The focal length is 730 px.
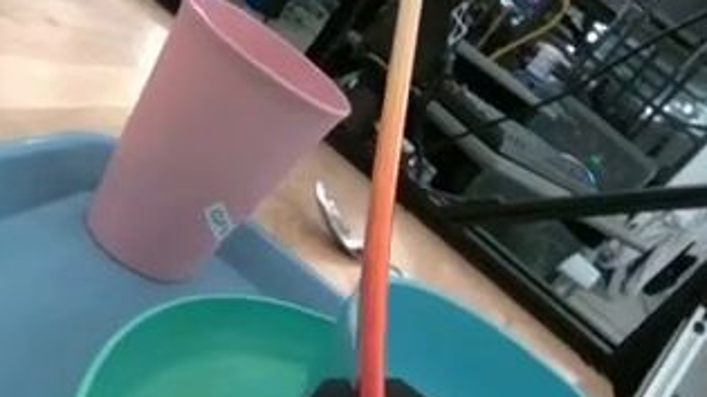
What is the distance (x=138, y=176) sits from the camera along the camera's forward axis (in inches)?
11.28

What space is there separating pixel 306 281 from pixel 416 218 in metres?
0.356

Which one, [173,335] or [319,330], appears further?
[319,330]

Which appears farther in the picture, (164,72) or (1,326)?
(164,72)

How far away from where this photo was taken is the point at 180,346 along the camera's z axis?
0.787 feet

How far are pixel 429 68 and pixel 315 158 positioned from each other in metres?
0.156

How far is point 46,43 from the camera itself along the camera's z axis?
461mm

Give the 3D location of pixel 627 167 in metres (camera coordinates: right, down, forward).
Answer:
(0.745, -0.079, 2.087)

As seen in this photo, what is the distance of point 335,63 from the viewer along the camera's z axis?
1132 mm

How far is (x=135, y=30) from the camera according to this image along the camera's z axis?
2.046 feet

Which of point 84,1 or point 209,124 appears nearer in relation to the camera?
point 209,124

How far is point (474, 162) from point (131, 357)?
72.5cm

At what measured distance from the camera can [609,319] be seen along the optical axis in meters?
0.750

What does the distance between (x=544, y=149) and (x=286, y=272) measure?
82.8 cm

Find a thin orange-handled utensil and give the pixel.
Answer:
(393, 160)

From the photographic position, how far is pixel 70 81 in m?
0.438

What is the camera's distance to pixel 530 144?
1068mm

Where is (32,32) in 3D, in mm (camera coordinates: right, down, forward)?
(-206, -106, 460)
